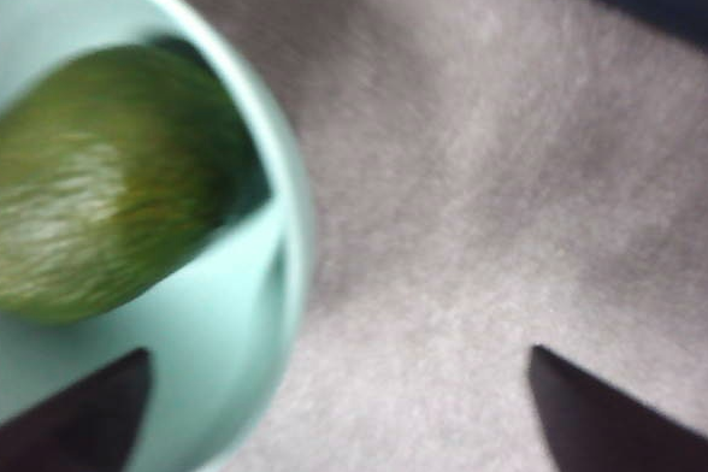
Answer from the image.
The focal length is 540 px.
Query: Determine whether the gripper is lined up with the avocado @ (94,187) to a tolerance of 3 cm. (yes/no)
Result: No
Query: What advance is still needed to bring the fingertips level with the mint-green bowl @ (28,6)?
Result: It's 2.5 cm.
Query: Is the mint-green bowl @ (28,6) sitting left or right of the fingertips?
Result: Hmm, left.
